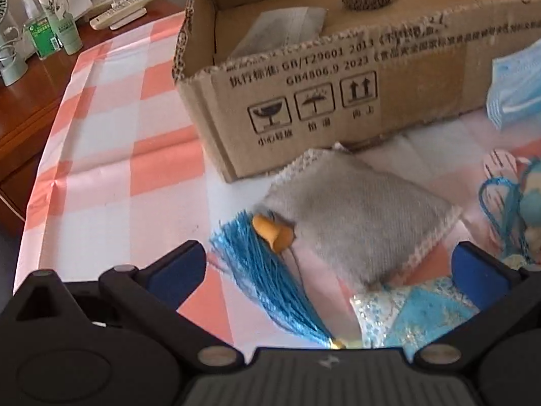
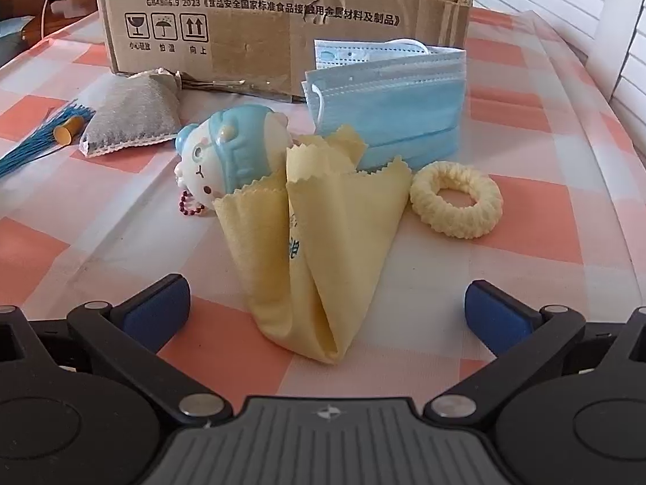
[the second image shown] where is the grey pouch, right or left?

left

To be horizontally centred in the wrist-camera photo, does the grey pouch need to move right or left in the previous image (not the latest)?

left

